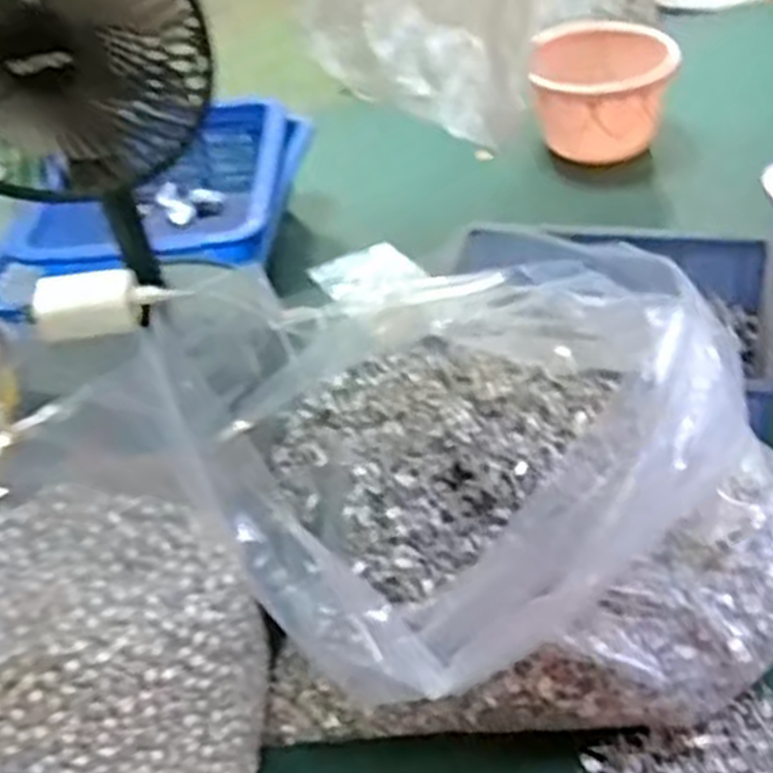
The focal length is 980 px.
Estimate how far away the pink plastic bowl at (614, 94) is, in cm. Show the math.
Opposite edges: (529, 63), (681, 63)
Actual size ≈ 14.2 cm
Size in the image = 681 - 529 = 152 px
Distance from the camera = focal length × actual size / size in the image = 980 × 14.2 / 152 = 91.6 cm
